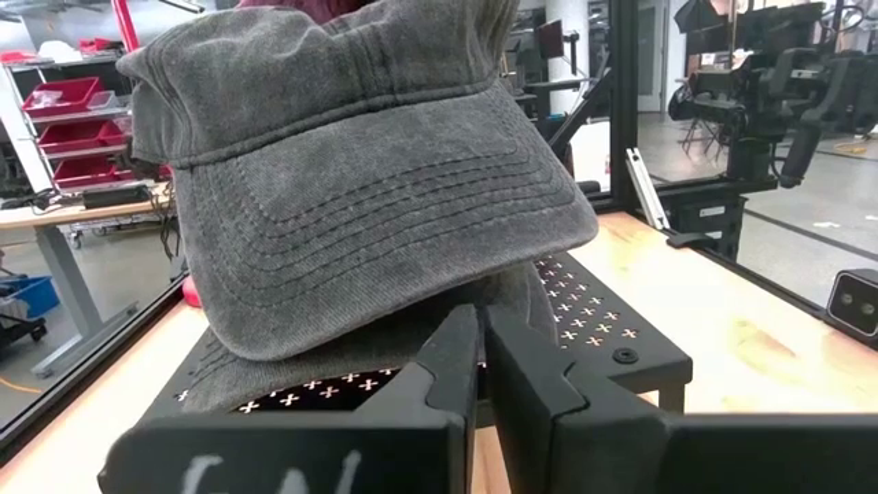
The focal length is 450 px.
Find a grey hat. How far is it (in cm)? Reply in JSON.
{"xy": [376, 185], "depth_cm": 14.1}
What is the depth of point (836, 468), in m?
0.04
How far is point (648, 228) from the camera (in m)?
0.68
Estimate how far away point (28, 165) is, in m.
3.89
